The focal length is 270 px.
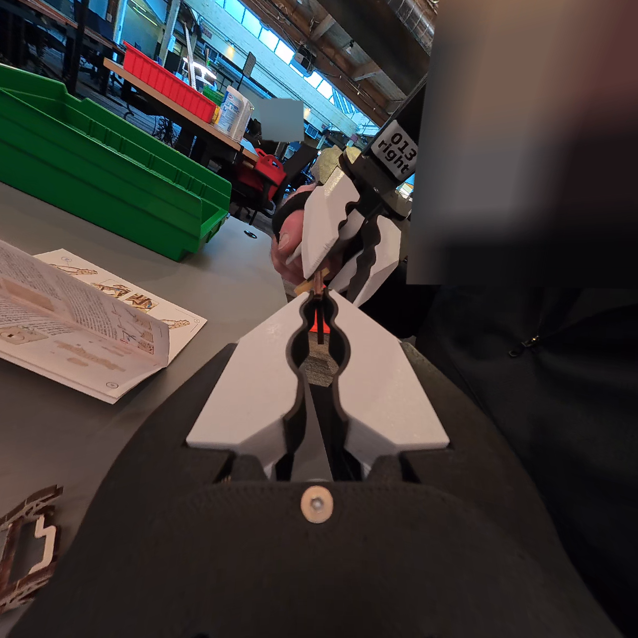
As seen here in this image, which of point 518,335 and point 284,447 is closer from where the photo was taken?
point 284,447

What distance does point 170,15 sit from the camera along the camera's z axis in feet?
16.35

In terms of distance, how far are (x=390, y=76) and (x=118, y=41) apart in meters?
5.09

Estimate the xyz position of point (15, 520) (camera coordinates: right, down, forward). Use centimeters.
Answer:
(-14.0, 9.3, 12.4)

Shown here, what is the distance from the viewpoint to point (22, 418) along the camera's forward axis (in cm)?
16.1

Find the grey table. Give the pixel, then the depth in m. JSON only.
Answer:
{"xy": [223, 277], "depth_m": 0.428}

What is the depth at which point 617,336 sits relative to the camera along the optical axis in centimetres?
18.0

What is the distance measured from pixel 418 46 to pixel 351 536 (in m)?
5.00

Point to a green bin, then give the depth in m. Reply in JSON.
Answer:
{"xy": [103, 194], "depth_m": 0.330}

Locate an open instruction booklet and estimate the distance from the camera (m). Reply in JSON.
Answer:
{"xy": [79, 331], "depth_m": 0.208}

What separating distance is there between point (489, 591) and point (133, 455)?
0.234 feet

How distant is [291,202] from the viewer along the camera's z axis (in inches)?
7.56

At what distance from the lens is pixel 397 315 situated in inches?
14.68

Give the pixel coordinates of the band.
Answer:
(306, 287)

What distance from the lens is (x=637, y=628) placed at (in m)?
0.15

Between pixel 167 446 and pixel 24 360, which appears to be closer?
pixel 167 446

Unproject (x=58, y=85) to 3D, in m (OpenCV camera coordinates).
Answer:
(-0.400, -0.359, 0.410)

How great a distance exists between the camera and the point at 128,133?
45.6 centimetres

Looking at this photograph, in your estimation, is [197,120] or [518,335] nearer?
[518,335]

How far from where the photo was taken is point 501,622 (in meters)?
0.04

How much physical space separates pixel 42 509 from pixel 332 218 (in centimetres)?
20.7
